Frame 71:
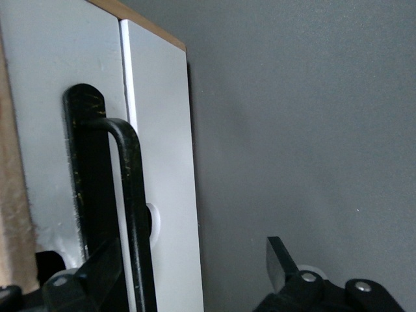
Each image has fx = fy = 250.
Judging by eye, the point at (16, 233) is 11.5 cm from the camera.
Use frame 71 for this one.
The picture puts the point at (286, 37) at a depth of 25.0 cm.
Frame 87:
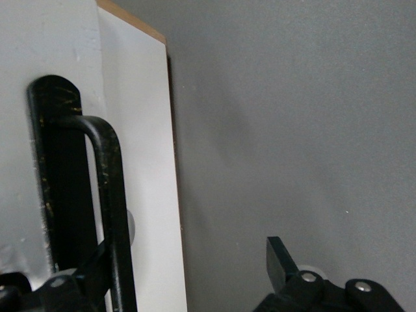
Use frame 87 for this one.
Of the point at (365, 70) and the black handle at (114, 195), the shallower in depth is the black handle at (114, 195).
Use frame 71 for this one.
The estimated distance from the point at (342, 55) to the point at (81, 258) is 27.0 cm.
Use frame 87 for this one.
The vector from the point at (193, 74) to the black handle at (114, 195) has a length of 18.3 cm.
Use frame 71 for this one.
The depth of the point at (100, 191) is 15.8 cm.
